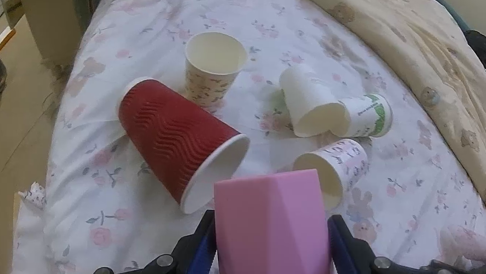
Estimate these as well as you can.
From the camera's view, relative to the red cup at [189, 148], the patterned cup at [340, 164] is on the right.
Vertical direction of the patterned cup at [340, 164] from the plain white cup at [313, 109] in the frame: down
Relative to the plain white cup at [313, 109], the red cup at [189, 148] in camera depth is closer.
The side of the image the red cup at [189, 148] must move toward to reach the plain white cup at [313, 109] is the right.
